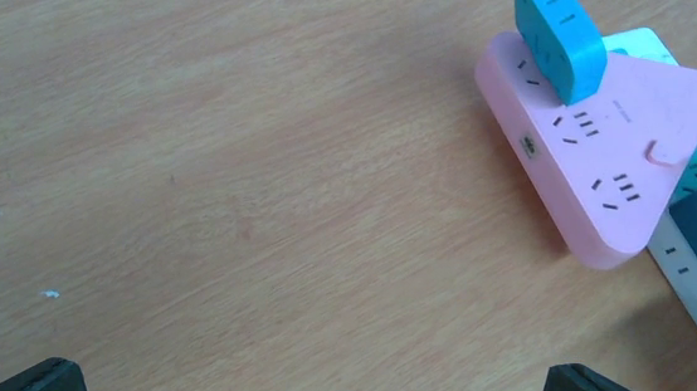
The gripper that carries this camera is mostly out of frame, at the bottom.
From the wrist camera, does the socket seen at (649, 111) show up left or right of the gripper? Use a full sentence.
Relative to the gripper, the socket seen at (649, 111) is on the right.
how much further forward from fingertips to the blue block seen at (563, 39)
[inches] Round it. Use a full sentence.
The axial distance from the jaws to the blue block seen at (563, 39) is 7 in.
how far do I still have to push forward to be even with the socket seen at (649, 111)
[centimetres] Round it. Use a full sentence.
Counting only the direction the gripper points, the socket seen at (649, 111) is ahead of the jaw tips by 21 cm.
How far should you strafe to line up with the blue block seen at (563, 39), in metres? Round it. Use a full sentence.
Lining my fingers up with the blue block seen at (563, 39) takes a sideways move of 0.12 m to the right.
